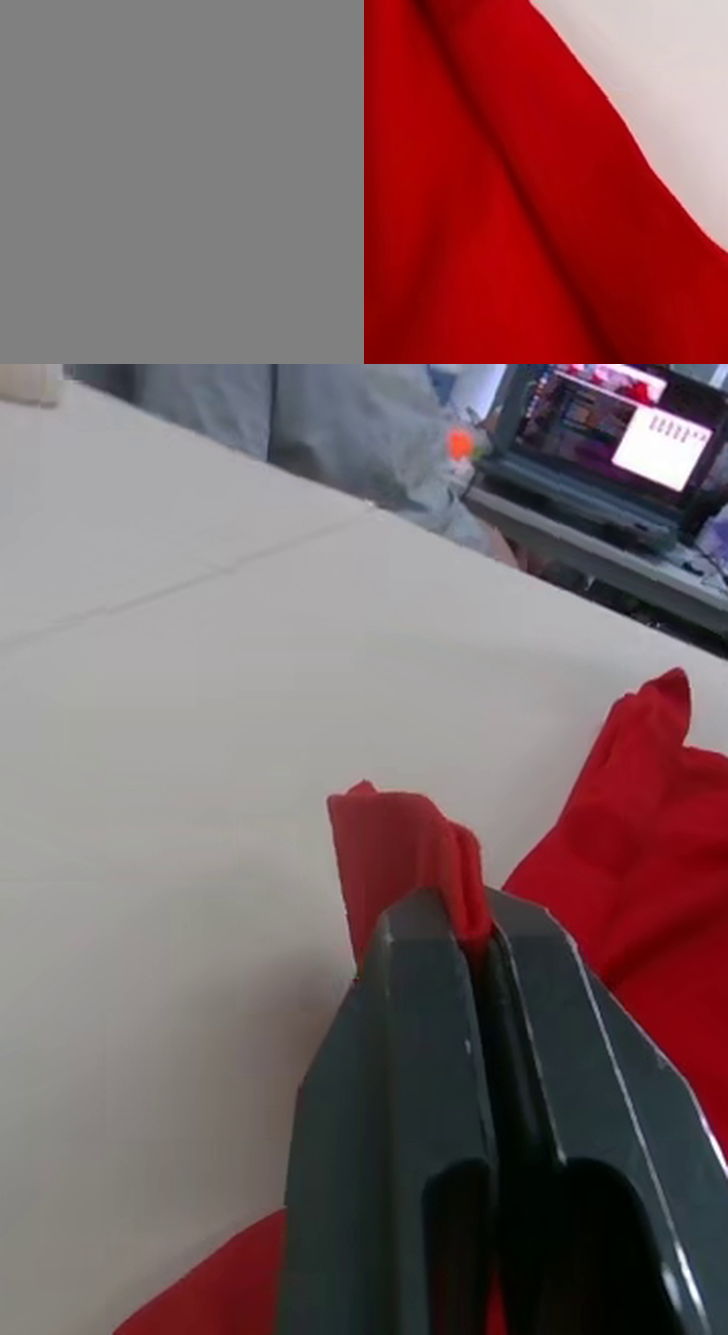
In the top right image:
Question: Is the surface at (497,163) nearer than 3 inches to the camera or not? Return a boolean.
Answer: false

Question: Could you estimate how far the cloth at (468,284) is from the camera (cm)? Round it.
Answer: roughly 16 centimeters

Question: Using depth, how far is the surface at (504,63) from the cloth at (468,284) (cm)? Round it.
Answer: roughly 7 centimeters

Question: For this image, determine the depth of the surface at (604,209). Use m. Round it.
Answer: roughly 0.17 meters

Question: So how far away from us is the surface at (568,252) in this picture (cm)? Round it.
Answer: roughly 16 centimeters

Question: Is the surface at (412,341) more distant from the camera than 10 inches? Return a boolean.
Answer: false

